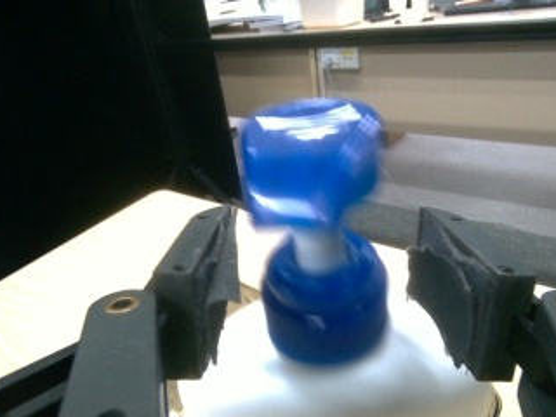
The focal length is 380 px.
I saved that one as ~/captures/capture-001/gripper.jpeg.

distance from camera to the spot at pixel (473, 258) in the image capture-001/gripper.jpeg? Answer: ~79 mm
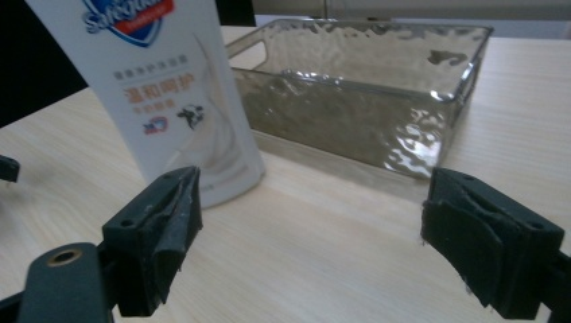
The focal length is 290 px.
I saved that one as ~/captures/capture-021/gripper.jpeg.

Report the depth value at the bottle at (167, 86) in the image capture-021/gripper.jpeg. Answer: ~185 mm
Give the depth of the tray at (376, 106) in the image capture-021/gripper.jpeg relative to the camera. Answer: ~221 mm
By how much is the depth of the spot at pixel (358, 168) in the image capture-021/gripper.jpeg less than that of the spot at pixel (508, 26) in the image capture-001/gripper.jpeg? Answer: 531 mm
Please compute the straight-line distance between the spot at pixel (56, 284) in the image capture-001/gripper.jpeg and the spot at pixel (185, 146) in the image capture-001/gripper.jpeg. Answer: ~1079 mm
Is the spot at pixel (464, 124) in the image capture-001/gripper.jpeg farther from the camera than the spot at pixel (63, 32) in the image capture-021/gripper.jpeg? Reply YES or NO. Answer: YES
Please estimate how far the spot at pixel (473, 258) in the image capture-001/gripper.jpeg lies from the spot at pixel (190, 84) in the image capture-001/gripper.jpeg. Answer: ~1431 mm
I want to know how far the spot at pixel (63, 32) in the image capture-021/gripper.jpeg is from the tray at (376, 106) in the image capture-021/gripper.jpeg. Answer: ~201 mm
